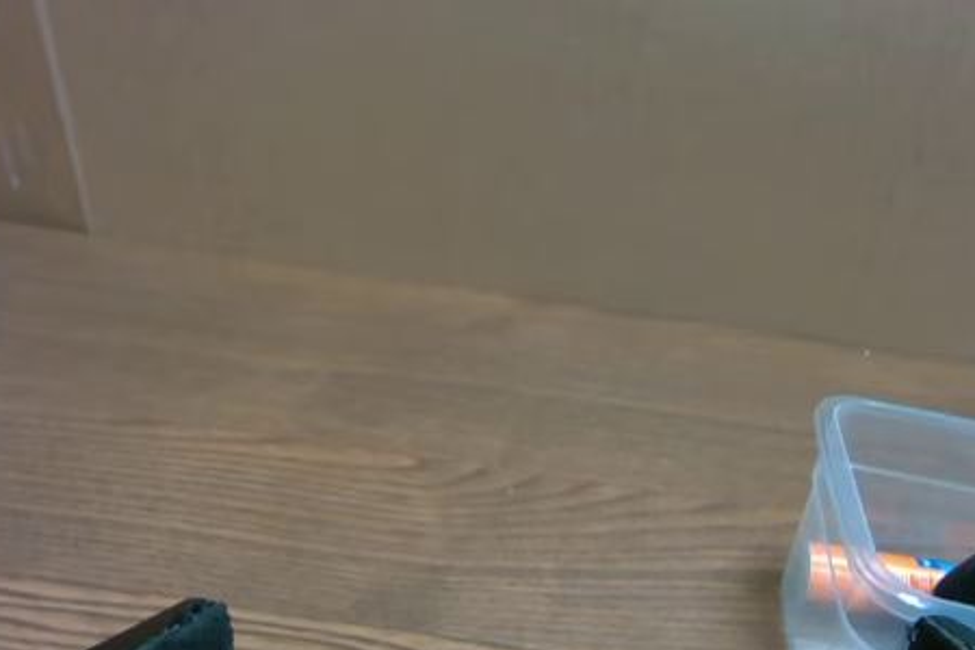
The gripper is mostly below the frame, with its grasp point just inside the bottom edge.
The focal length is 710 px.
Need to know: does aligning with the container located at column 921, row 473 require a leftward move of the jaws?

No.

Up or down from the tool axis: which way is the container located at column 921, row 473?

Down.

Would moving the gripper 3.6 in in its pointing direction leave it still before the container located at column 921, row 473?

Yes.

